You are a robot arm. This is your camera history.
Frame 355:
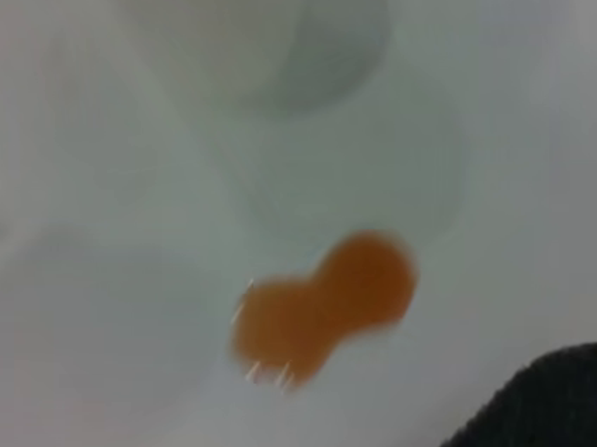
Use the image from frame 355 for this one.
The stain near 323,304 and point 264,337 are 20 mm apart.
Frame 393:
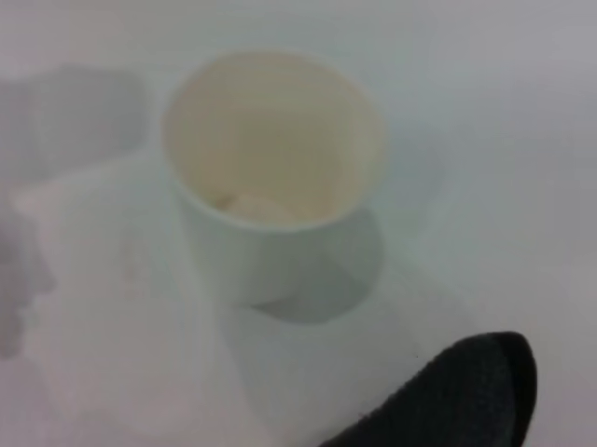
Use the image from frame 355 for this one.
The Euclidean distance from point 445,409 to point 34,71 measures 173 mm.
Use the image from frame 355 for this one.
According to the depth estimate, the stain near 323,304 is 259 mm from the camera.
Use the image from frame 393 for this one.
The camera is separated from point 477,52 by 360 mm.
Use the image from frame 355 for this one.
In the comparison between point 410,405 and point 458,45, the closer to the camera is point 410,405.
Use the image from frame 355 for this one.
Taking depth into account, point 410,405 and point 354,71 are 113 mm apart.
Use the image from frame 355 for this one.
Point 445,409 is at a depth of 248 mm.
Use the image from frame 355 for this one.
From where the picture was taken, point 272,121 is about 283 mm away.
